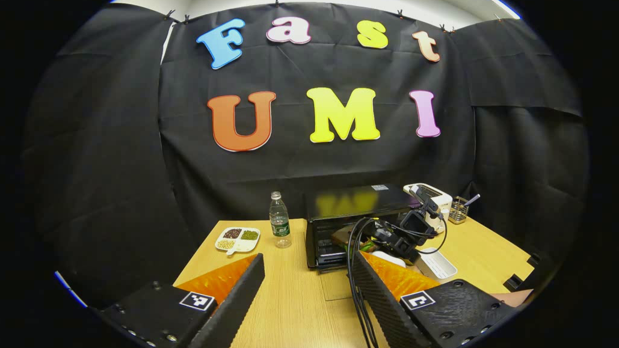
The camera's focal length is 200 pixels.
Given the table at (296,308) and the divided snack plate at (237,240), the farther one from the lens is the divided snack plate.
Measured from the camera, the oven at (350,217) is 43.0 cm away.
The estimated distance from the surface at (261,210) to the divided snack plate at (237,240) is 25.8 cm.
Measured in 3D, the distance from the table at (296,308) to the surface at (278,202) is 35.1 cm.
